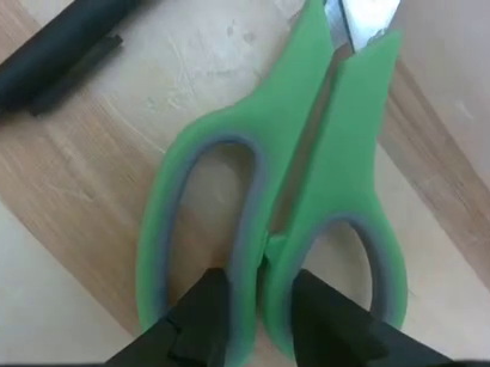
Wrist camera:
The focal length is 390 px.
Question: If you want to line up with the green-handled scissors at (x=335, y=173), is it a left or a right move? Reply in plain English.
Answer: Right, that's it.

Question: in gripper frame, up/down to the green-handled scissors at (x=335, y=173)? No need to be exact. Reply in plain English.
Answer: Go 3 centimetres up.

